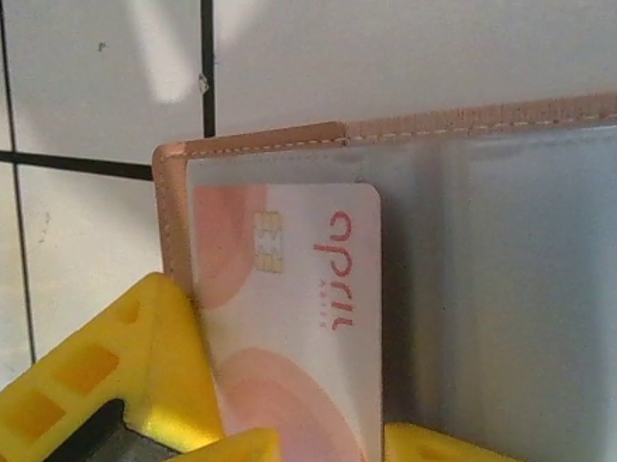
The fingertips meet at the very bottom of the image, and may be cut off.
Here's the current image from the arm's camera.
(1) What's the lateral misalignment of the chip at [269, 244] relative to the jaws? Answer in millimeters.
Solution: left by 11mm
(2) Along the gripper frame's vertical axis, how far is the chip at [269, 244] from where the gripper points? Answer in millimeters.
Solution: up by 28mm
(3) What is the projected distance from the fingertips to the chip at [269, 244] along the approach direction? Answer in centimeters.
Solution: about 2.3cm
